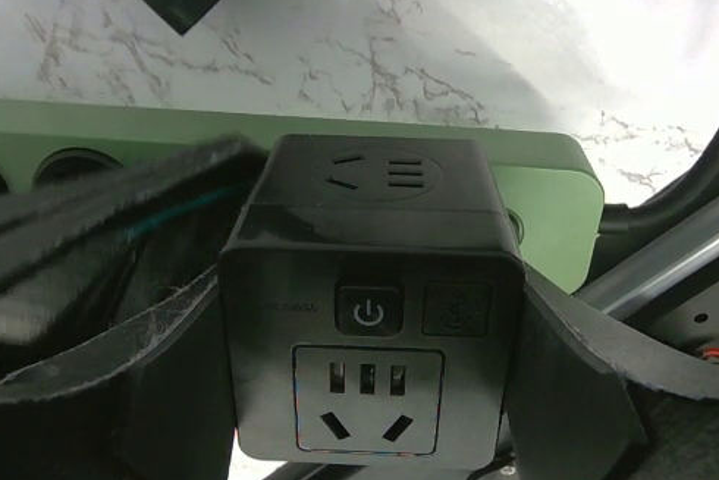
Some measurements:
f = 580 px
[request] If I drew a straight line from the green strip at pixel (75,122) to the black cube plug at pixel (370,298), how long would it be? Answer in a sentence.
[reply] Going straight from the green strip at pixel (75,122) to the black cube plug at pixel (370,298) covers 11.7 cm.
